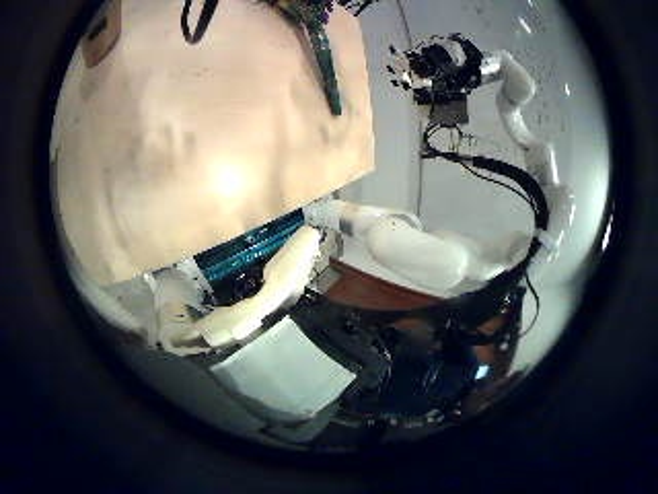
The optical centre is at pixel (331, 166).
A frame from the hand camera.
Prompt: Guess how far the spot at pixel [342, 165] is from the lens. Answer in centimeters. Answer in JSON.
Response: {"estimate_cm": 53.5}

Prompt: is the spot at pixel [276, 124] more distant from the lens than the spot at pixel [200, 169]
Answer in JSON.
Response: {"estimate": true}

Prompt: Find the depth of the spot at pixel [340, 54]. Answer in centimeters. Answer in JSON.
Response: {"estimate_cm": 49.2}

Prompt: How far is the spot at pixel [223, 159] to the spot at pixel [221, 108]? Answer in centimeters. Answer in JSON.
Response: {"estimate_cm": 9.6}

Prompt: what depth is the spot at pixel [200, 147] at
Answer in centimeters. Answer in JSON.
Response: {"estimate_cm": 21.8}

Prompt: Based on this photo, what's the distance between the spot at pixel [200, 169] and the spot at pixel [276, 124]? Answer in centimeters. Answer in JSON.
Response: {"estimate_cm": 18.5}

Prompt: What's the 3D distance the spot at pixel [342, 165] to the spot at pixel [200, 147]? Answer in centimeters. Answer in JSON.
Response: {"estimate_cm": 41.5}

